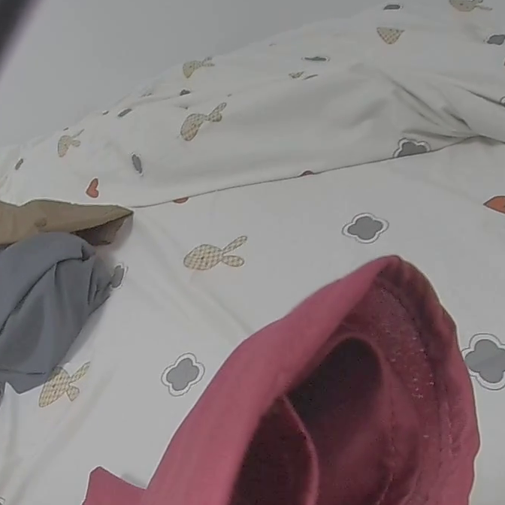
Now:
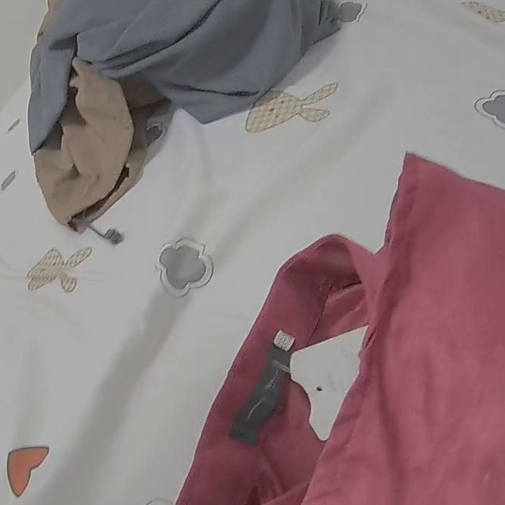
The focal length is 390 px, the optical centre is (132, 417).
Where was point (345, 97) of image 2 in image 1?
[91, 376]
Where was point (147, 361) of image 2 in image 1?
out of view
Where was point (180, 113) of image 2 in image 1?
[6, 385]
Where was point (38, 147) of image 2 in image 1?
out of view
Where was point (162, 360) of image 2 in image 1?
out of view
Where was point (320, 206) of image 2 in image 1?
[60, 474]
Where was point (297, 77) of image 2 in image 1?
[72, 353]
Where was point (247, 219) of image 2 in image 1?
[26, 483]
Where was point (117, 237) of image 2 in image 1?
out of view
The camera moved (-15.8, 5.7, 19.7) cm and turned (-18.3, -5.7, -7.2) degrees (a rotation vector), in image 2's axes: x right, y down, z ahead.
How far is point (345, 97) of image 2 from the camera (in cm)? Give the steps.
Same point in image 1: (91, 376)
Lens distortion: too large to triangulate
Depth by eye ≈ 22.9 cm
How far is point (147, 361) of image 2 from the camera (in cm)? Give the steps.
Same point in image 1: out of view, so can't triangulate
Depth by eye ≈ 25.7 cm
